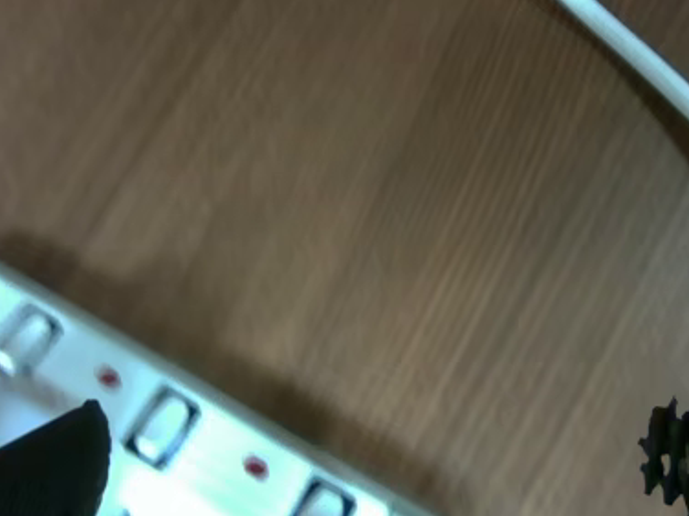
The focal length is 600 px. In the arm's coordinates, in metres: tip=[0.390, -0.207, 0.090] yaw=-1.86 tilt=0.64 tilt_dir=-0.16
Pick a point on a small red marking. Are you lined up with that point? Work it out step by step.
Small red marking: at (257, 467)
Spot straight below the gripper: (426, 391)
Error right in the image ≈ -0.048 m
Error up in the image ≈ -0.021 m
Image right, in the arm's axes = (cos(yaw), sin(yaw)) = (cos(-1.86), sin(-1.86)) = (-0.285, -0.958)
Image up, in the arm's axes = (-sin(yaw), cos(yaw)) = (0.958, -0.285)
Move = error right · image right + error up · image up = -0.048 · (-0.285, -0.958) + (-0.021) · (0.958, -0.285) = (-0.006, 0.052) m
Goal = tip + move = (0.390, -0.207) + (-0.006, 0.052) = (0.384, -0.155) m
Distance to move = √((-0.006)² + 0.052²) = 0.052 m
Lined up (within 0.02 m)? 0.052 ≥ 0.02, so no
